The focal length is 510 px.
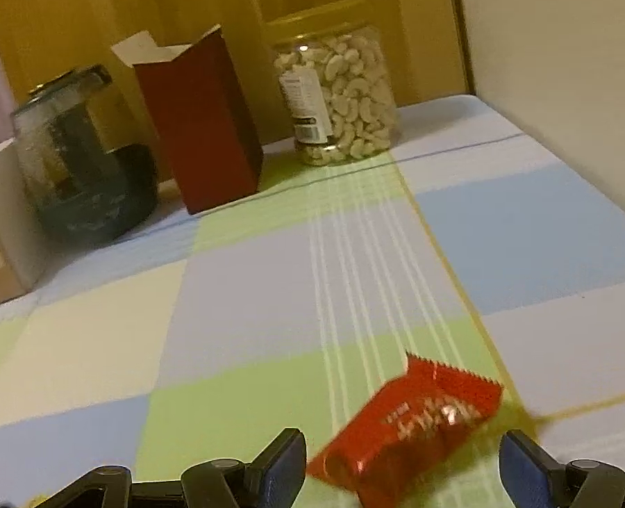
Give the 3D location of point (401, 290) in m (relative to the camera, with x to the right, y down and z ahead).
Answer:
(0.047, 0.019, 0.275)

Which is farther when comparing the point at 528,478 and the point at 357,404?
the point at 357,404

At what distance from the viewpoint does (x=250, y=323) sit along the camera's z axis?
292 millimetres

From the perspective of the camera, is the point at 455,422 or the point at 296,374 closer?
the point at 455,422

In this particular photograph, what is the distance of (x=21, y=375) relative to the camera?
0.333 m

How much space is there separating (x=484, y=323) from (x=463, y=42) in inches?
15.93

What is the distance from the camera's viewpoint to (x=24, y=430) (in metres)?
0.275

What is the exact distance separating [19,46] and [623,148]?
23.32 inches

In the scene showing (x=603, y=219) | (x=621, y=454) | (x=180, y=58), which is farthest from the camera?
(x=180, y=58)

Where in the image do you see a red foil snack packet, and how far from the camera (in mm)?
(411, 429), 158 mm

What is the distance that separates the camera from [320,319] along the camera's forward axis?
275 mm

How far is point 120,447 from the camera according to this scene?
236 mm

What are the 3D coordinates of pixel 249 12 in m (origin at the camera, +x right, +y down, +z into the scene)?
(-0.073, -0.251, 0.498)

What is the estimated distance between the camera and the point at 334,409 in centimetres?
21.6

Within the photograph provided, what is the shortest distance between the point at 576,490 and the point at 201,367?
22.0 centimetres

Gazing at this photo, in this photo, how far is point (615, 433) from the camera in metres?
0.157

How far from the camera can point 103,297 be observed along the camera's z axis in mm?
387

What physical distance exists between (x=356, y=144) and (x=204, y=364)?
0.249m
